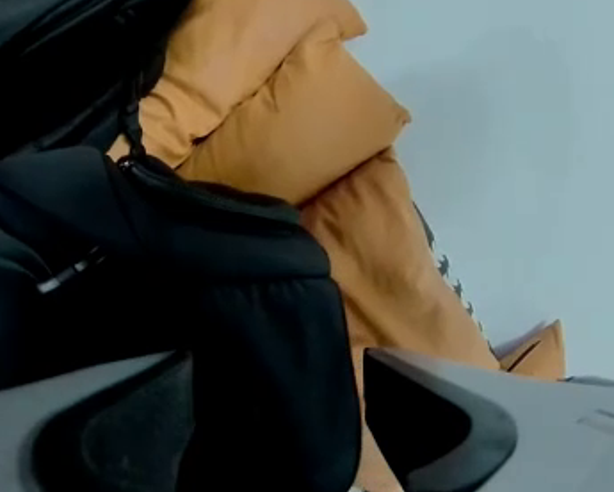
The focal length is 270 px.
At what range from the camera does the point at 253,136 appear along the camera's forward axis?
12.58 inches

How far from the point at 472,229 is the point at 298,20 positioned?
51.7 centimetres

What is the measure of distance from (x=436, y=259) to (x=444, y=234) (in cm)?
6.6

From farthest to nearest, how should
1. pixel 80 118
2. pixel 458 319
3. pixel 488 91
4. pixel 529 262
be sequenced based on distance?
pixel 529 262 → pixel 488 91 → pixel 458 319 → pixel 80 118

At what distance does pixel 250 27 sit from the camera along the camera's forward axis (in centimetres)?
28.7

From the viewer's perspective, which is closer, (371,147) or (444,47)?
(371,147)

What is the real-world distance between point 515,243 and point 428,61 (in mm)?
432

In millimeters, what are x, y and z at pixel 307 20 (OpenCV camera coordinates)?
(5, -319, 308)

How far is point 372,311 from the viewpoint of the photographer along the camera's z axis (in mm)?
345

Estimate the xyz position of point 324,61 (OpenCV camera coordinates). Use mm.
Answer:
(27, -247, 314)

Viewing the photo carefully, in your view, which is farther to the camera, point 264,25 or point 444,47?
point 444,47

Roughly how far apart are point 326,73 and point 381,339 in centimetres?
35.8

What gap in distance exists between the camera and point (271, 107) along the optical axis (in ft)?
1.031

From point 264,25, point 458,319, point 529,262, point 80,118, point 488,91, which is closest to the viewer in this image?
point 80,118

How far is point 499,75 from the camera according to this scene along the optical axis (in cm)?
41.9

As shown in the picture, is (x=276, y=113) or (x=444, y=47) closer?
(x=276, y=113)

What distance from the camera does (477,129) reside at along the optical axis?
0.466 m

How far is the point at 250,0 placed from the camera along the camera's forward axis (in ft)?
0.906

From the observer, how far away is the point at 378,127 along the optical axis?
0.351m

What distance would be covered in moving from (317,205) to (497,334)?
603 mm

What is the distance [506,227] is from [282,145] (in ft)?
1.702

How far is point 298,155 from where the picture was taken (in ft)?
1.082

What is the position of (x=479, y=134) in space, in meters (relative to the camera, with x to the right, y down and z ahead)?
(0.353, -0.217, 0.469)
